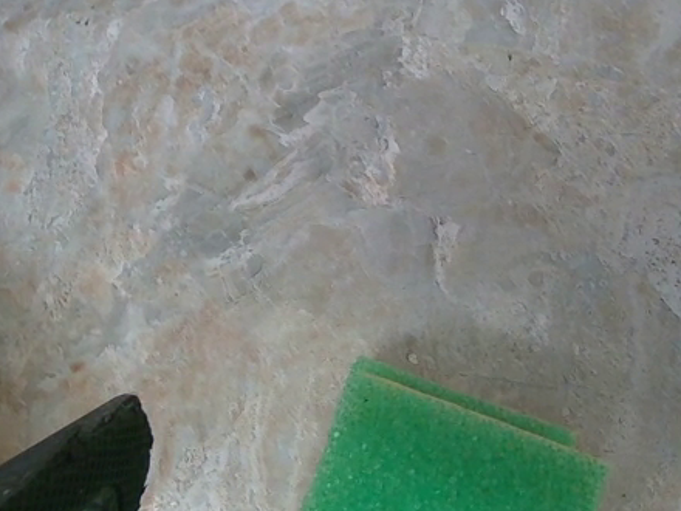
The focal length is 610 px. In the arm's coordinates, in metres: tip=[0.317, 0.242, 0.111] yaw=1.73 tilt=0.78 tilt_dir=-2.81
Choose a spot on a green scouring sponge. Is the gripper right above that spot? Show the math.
Green scouring sponge: pixel (441, 482)
Going straight down, the gripper lands at: (461, 417)
Gap right in the image ~ -0.005 m
Gap up in the image ~ -0.014 m
Image right, in the arm's axes = (cos(yaw), sin(yaw)) = (cos(1.73), sin(1.73)) = (-0.159, 0.987)
Image up, in the arm's axes = (-sin(yaw), cos(yaw)) = (-0.987, -0.159)
Move = gap right * image right + gap up * image up = -0.005 * (-0.159, 0.987) + (-0.014) * (-0.987, -0.159) = (0.015, -0.003) m
Goal = tip + move = (0.317, 0.242) + (0.015, -0.003) = (0.332, 0.239) m
Distance to move = sqrt(0.015**2 + (-0.003)**2) = 0.015 m
Lined up (within 0.02 m)? 0.015 < 0.02, so yes
